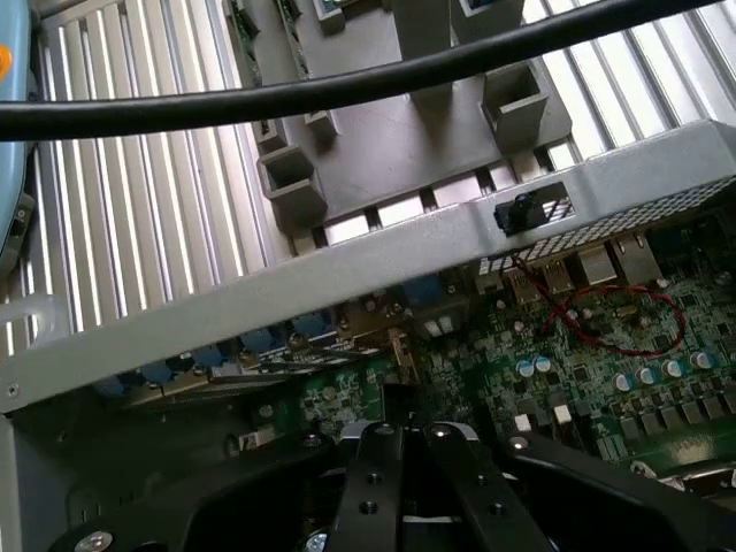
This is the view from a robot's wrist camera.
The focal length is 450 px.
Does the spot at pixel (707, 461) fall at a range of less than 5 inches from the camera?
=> no
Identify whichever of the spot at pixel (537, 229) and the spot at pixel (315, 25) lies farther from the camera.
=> the spot at pixel (315, 25)
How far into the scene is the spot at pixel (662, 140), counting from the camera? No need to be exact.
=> 5 inches
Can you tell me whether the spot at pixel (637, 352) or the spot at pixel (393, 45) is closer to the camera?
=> the spot at pixel (637, 352)
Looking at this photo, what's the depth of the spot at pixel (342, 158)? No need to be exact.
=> 12 inches
